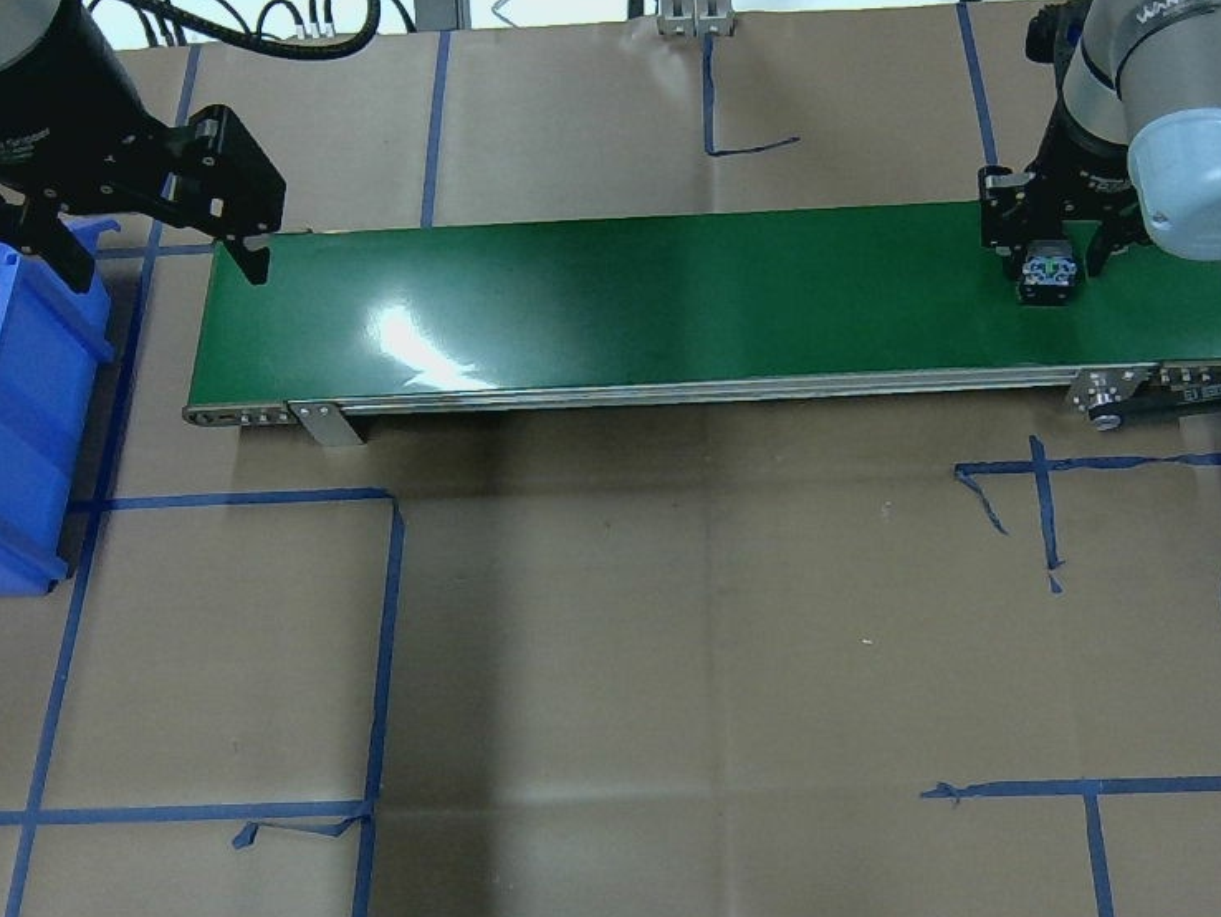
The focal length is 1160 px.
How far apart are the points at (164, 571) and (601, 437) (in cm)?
34.6
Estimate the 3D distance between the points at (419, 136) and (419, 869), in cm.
63.6
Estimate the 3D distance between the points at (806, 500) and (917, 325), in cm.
15.3
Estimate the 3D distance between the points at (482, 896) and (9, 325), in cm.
52.6
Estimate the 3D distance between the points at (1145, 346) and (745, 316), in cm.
29.0
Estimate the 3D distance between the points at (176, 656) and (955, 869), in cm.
57.4
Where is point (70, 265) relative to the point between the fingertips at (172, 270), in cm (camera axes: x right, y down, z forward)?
-4.4, 0.1, -1.5
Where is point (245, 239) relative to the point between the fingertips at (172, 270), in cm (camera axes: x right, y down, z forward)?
5.0, -0.9, -3.4
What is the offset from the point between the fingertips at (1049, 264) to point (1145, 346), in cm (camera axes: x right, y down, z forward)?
6.1, 6.5, -2.6
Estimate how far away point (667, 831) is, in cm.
77.7
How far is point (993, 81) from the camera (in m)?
1.032
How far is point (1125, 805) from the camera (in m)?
0.771
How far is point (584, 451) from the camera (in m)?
0.904
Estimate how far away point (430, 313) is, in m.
0.878
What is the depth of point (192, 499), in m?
0.905
